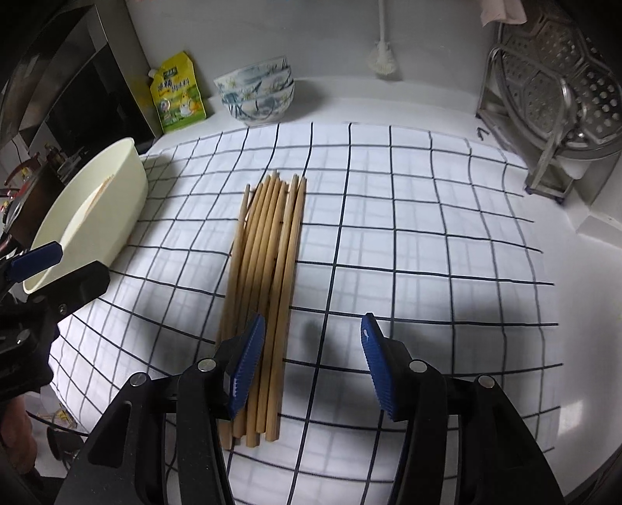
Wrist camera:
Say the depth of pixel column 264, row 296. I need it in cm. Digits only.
17.7
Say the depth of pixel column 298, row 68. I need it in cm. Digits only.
32.4
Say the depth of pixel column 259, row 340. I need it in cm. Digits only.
10.8
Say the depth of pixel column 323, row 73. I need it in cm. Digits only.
32.6
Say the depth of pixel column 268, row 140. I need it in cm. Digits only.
27.7
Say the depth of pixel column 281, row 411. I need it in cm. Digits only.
13.7
